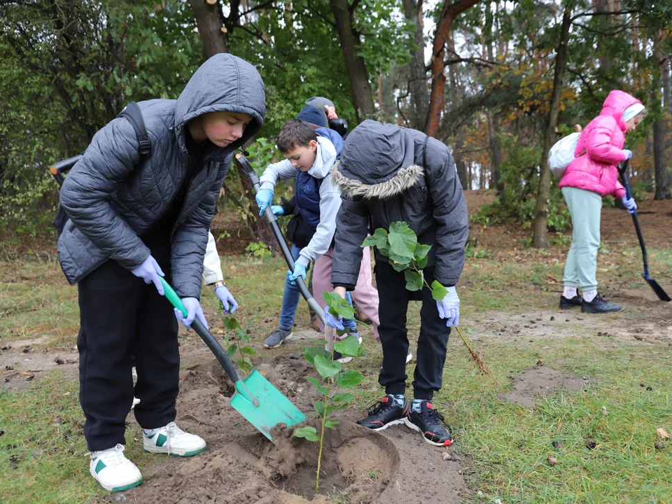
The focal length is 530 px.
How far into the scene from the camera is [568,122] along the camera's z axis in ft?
39.9

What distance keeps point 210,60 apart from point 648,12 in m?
8.38

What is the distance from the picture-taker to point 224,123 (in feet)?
7.20

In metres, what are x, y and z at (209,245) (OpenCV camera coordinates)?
(-0.74, -0.04, 3.13)

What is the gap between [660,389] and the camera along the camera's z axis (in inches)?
127

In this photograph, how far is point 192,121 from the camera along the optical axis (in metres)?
2.23

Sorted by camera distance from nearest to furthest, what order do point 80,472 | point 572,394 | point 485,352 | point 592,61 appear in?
1. point 80,472
2. point 572,394
3. point 485,352
4. point 592,61

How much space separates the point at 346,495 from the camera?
243 cm

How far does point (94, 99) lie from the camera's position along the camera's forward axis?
9.94 metres

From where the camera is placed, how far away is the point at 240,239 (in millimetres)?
11807

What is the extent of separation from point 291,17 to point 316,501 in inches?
403

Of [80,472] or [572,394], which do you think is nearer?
[80,472]

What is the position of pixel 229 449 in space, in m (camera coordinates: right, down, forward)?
(-0.55, 1.02, 2.75)

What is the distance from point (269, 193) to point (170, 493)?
253 cm

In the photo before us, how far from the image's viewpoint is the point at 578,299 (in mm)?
5680

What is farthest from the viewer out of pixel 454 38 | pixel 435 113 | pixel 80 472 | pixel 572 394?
pixel 454 38

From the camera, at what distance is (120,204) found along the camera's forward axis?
230 centimetres

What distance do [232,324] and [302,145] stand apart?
1.31 metres

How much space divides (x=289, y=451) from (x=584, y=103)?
1054 cm

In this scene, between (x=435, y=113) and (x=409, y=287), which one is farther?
(x=435, y=113)

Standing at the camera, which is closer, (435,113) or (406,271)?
(406,271)

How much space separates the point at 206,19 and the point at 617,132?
241 inches

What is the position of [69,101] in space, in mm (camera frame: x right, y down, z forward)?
(-4891, -2759, 9848)
